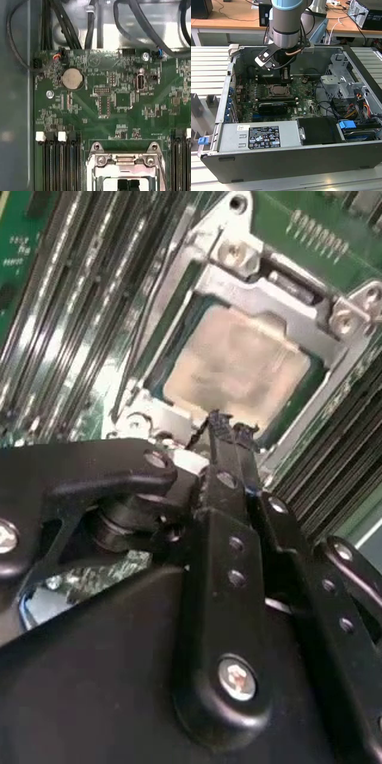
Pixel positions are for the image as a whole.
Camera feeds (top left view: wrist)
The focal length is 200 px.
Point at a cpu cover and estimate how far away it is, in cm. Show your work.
Position in the image: (126, 160)
Opposite edges: (86, 174), (165, 174)
Apparent span = 165 − 86 = 79 px
Actual span ≈ 7.7 cm
Depth = focal length × actual span / apparent span = 200 × 7.7 / 79 = 19.5 cm
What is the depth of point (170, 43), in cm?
20.7
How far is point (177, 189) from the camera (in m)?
0.189
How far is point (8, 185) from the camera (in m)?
0.157
